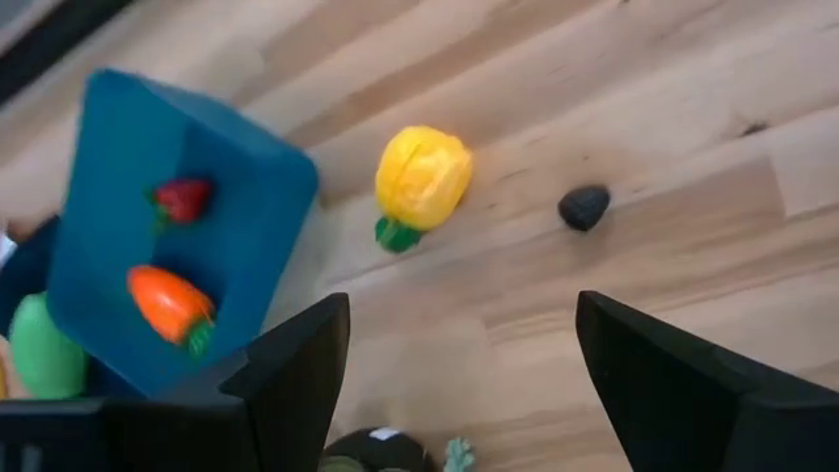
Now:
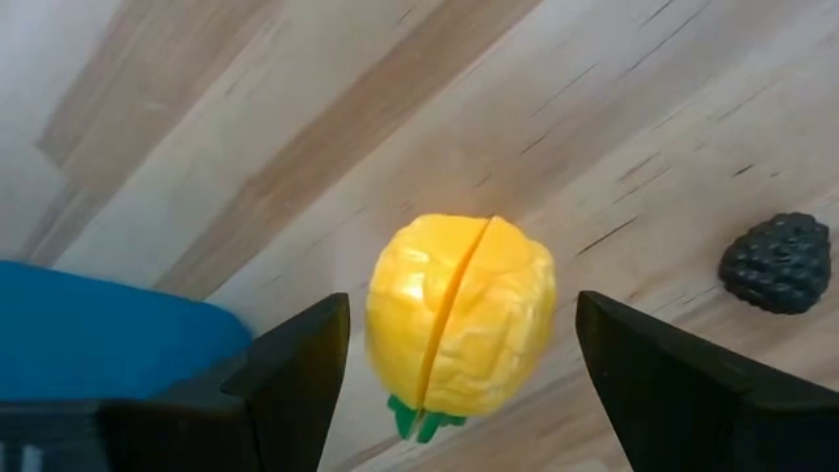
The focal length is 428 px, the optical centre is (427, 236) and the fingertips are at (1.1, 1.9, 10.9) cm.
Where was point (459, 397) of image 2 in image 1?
[407, 203]
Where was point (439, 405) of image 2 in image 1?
[397, 207]
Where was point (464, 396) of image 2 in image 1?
[409, 203]
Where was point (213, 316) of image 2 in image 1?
[305, 158]
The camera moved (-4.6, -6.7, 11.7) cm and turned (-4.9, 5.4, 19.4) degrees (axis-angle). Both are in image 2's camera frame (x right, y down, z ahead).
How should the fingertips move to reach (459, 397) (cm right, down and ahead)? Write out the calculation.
Match in image 1: (407, 203)
Lens distortion: small
Without the rotation = (407, 203) rotated by (4.9, -5.4, -19.4) degrees = (350, 182)
Shift in y = 182 - 397 = -215 px
Pixels from centre = 182 - 236 = -54 px
Depth = (focal length * move down - pixels from centre * move ahead) / shift = (428 * (-6.7) - (-54) * 11.7) / (-215) = (-2867.6 - (-631.8)) / (-215) = -2235.8 / (-215) = 10.4 cm
Right of the camera = (x - centre x) * depth / focal length = (459 - 427) * 10.4 / 428 = 0.8 cm
Down from the camera = (y - centre y) * depth / focal length = (397 - 236) * 10.4 / 428 = 3.9 cm
Offset = (right, down, depth) - fingertips = (0.8, 3.9, 10.4) - (1.1, 1.9, 10.9) = (-0.3, 2.0, -0.5) cm
Is that point where the fingertips would close? maybe
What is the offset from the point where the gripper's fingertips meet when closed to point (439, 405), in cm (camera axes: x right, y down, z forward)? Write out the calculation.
Match in image 1: (397, 207)
Lens distortion: small
Without the rotation = (397, 207) rotated by (4.9, -5.4, -19.4) degrees = (342, 189)
Shift in y = 189 - 405 = -216 px
Pixels from centre = 189 - 236 = -47 px
Depth = (focal length * move down - pixels from centre * move ahead) / shift = (428 * (-6.7) - (-47) * 11.7) / (-216) = (-2867.6 - (-549.9)) / (-216) = -2317.7 / (-216) = 10.7 cm
Right of the camera = (x - centre x) * depth / focal length = (439 - 427) * 10.7 / 428 = 0.3 cm
Down from the camera = (y - centre y) * depth / focal length = (405 - 236) * 10.7 / 428 = 4.2 cm
Offset = (right, down, depth) - fingertips = (0.3, 4.2, 10.7) - (1.1, 1.9, 10.9) = (-0.8, 2.3, -0.2) cm
Is that point where the fingertips would close? no
